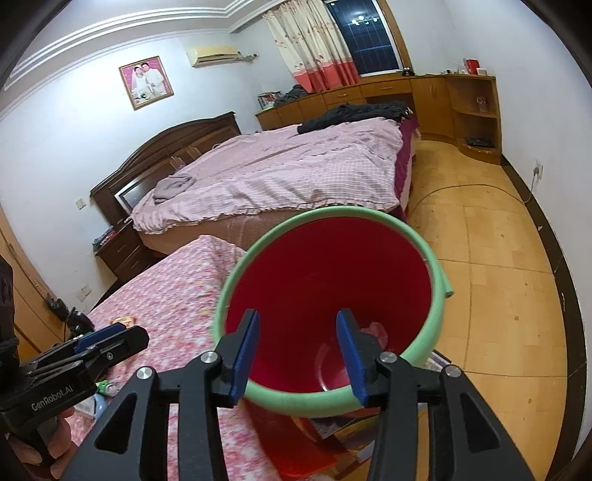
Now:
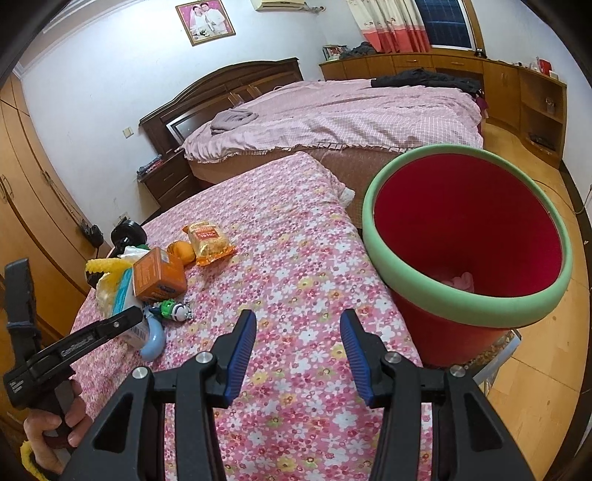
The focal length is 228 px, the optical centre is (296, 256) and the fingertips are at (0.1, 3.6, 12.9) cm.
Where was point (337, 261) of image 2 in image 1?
[195, 353]
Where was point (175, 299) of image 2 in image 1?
[108, 380]
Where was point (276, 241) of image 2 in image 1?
[165, 335]
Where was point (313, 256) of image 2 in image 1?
[182, 349]
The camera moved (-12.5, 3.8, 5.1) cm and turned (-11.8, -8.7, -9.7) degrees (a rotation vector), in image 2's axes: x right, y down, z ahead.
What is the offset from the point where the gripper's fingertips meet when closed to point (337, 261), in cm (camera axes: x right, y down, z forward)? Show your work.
Same point in image 1: (195, 353)
Lens distortion: too large to triangulate
Depth by eye ~ 19.6 cm
Right of the camera = (x - centre x) * depth / focal length = (337 - 296) * 19.6 / 228 = 3.5 cm
Down from the camera = (y - centre y) * depth / focal length = (261 - 256) * 19.6 / 228 = 0.4 cm
From the fingertips = (right, down, depth) - fingertips = (3.5, 0.4, 19.6) - (0.1, 3.6, 12.9) = (3.4, -3.2, 6.7) cm
Between the fingers? no
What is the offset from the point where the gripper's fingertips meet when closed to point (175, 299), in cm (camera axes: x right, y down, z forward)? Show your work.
Same point in image 1: (108, 380)
Lens distortion: too large to triangulate
Depth by eye ~ 23.4 cm
Right of the camera ~ -14.1 cm
Down from the camera ~ 4.9 cm
From the fingertips = (right, down, depth) - fingertips = (-14.1, 4.9, 23.4) - (0.1, 3.6, 12.9) = (-14.2, 1.3, 10.5) cm
Between the fingers? no
